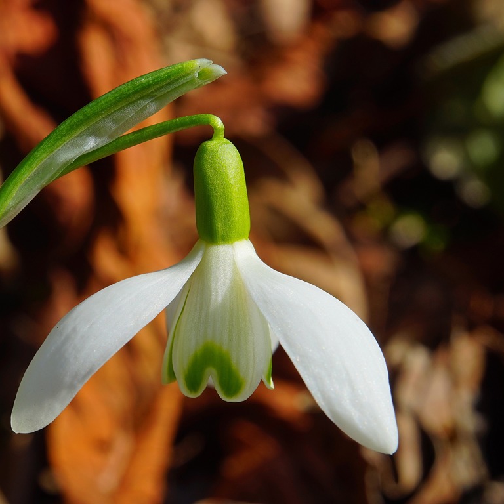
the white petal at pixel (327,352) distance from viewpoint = 0.102 m.
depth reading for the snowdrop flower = 0.108 m.
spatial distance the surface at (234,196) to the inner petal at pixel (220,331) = 0.013 m.
